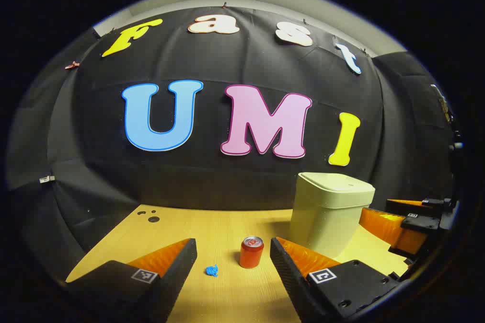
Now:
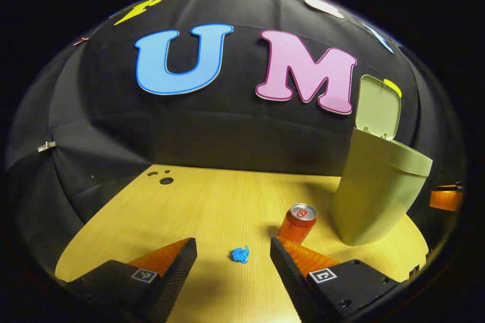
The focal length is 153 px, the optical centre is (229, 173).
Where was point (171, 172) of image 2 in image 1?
[156, 212]
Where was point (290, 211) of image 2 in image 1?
[243, 241]
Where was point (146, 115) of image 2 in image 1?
[134, 165]
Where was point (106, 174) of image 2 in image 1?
[100, 210]
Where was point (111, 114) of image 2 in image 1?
[105, 160]
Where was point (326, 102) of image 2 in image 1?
[280, 150]
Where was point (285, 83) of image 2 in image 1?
[244, 139]
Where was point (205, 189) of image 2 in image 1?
[185, 225]
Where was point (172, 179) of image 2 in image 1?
[158, 218]
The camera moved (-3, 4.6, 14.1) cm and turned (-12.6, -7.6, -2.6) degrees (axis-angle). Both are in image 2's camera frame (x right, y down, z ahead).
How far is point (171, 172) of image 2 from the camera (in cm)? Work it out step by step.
In image 1: (156, 212)
Lens distortion: too large to triangulate
Depth by eye ≈ 59.7 cm
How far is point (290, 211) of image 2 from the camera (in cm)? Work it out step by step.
In image 1: (243, 241)
Lens distortion: too large to triangulate
Depth by eye ≈ 26.0 cm
